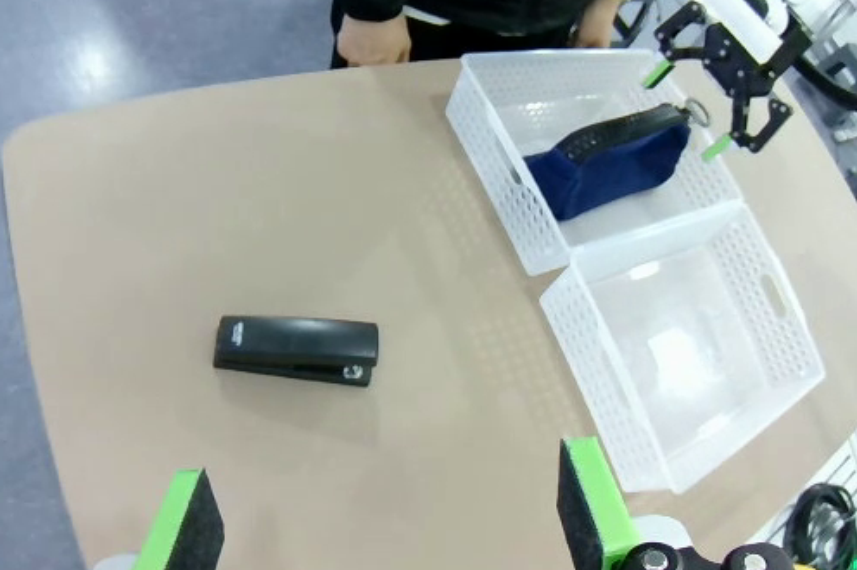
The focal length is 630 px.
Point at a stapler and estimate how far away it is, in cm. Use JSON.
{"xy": [296, 349], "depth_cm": 42.7}
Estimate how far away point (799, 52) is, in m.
0.399
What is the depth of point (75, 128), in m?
0.508
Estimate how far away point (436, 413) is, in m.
0.485
